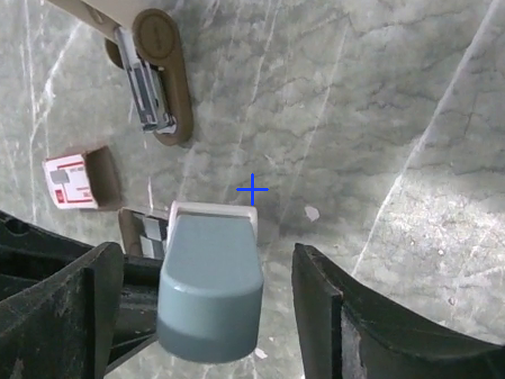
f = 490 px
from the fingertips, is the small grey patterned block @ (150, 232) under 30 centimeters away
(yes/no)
Yes.
